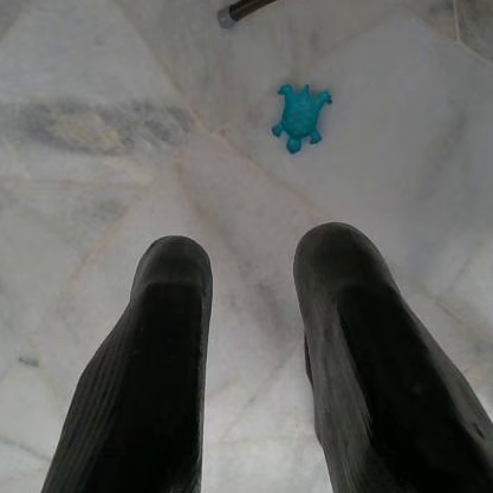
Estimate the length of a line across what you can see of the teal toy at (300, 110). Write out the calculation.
Actual size ≈ 9.3 cm
Edge pixels: (289, 151), (308, 85)
Size in the image = √((308 − 289)² + (151 − 85)²) = 69 px
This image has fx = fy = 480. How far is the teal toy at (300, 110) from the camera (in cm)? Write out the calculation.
Depth = focal length × actual size ÷ size in the image = 480 × 9.3 ÷ 69 = 64.7 cm
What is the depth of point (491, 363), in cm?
62.8
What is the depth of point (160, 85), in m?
0.700
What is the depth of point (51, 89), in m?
0.725
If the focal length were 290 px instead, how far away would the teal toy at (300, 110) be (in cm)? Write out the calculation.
Depth = focal length × actual size ÷ size in the image = 290 × 9.3 ÷ 69 = 39.1 cm
